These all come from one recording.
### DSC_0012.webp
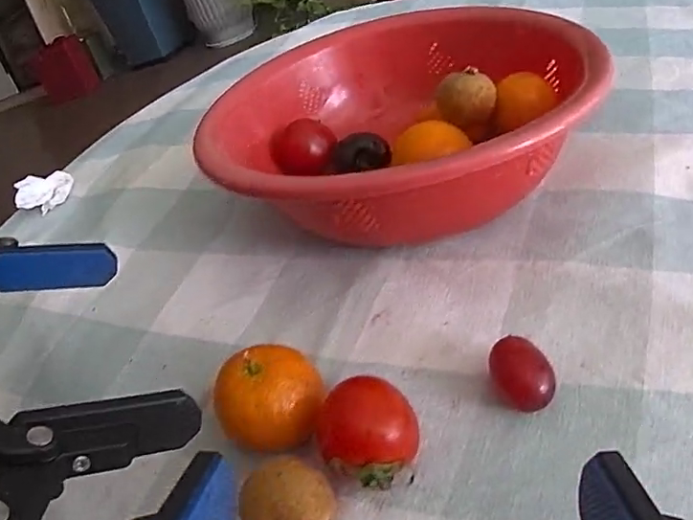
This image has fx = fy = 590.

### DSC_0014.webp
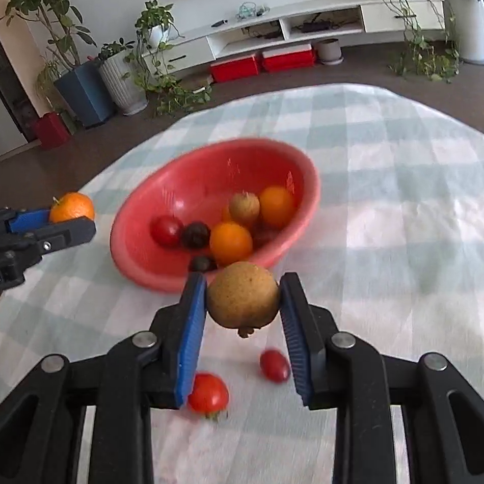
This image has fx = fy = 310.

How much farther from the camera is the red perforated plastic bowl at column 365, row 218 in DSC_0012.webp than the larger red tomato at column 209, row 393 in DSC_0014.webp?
1.9 in

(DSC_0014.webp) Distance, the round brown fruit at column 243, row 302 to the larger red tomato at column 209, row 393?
4.3 in

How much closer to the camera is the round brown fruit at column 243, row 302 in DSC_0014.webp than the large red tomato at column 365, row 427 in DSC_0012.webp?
2.1 in

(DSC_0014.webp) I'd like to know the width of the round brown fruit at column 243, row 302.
1.1 in

